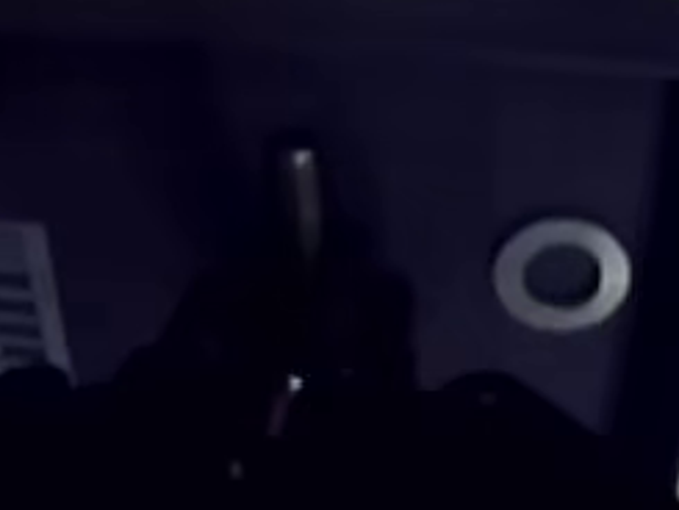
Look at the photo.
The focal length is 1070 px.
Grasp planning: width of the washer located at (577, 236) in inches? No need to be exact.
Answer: 1in.
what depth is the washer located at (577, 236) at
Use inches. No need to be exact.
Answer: 7in.
